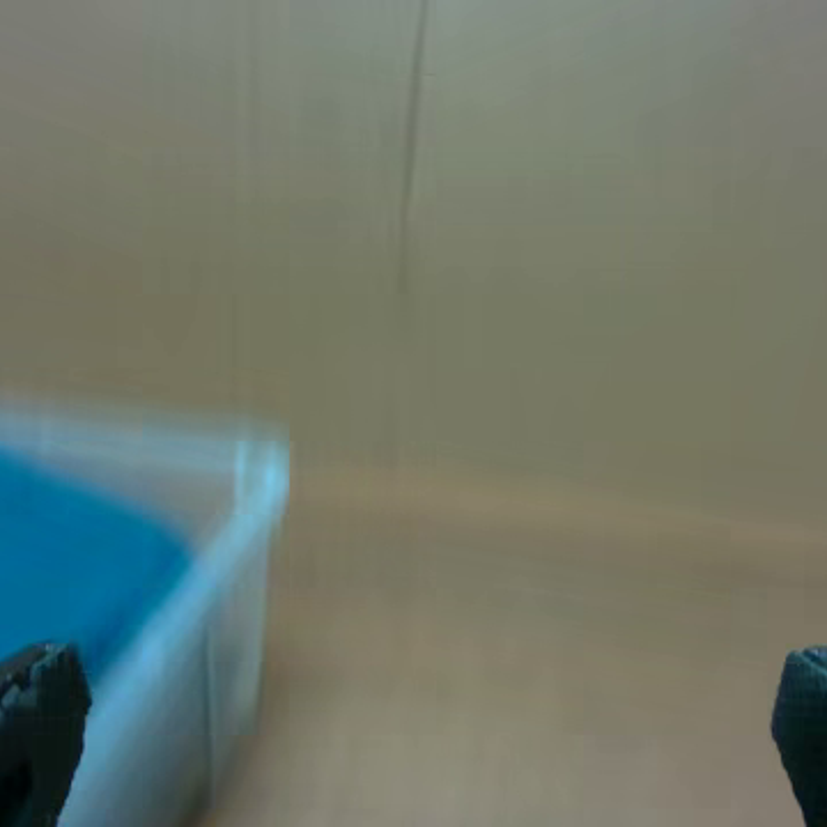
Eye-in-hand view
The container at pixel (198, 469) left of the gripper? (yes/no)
yes
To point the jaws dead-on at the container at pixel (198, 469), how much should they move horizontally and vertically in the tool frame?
0.124m to the left, then 0.120m down
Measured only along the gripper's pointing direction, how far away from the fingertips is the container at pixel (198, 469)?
0.271m
